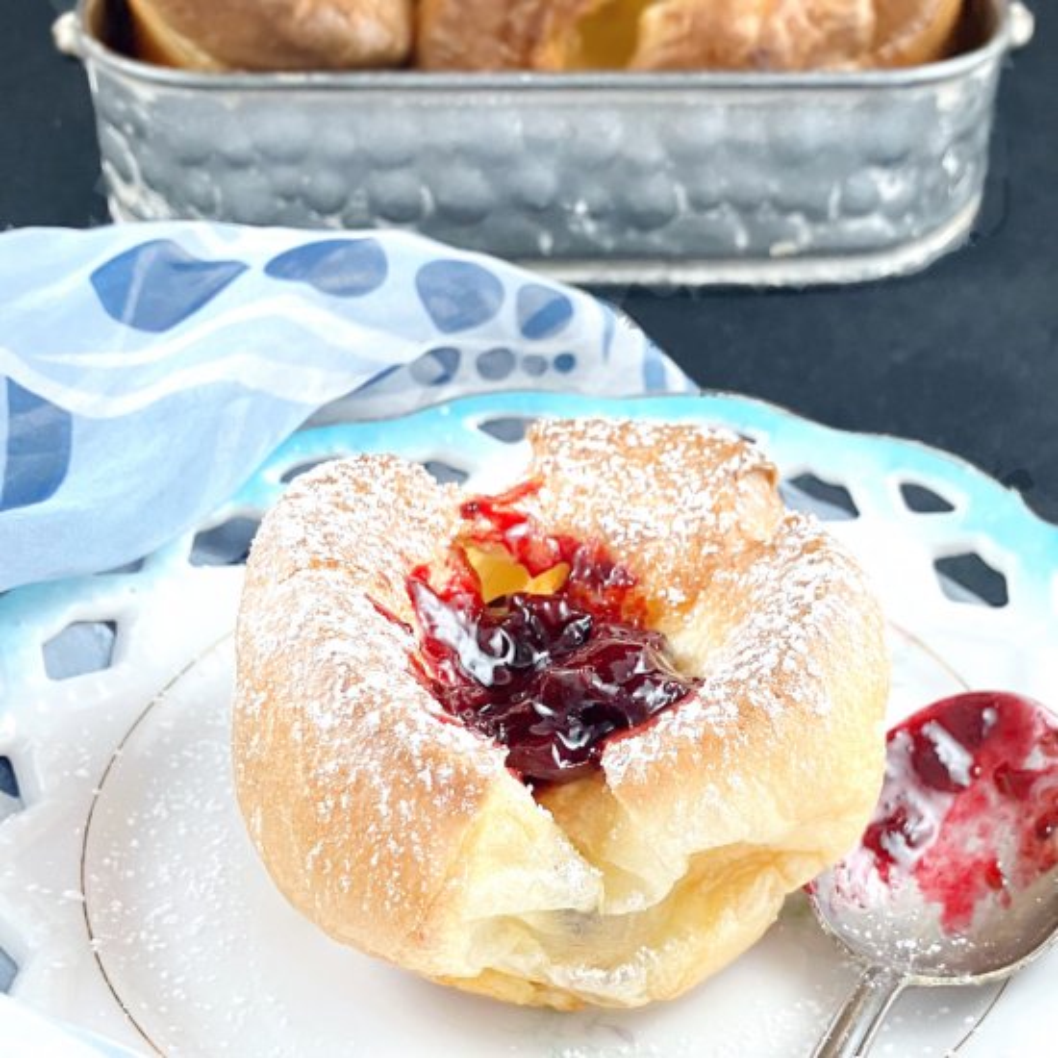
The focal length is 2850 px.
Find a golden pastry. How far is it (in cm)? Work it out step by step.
Pixel: (556, 708)
Edge pixels: (233, 737), (885, 691)
Span in the image = sqrt((885 - 233)^2 + (737 - 691)^2) = 654 px
True span: about 9.0 cm
Depth = focal length * true span / span in the image = 2850 * 9.0 / 654 = 39.2 cm
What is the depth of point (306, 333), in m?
0.51
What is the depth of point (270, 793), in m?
0.39
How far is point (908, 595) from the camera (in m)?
0.46
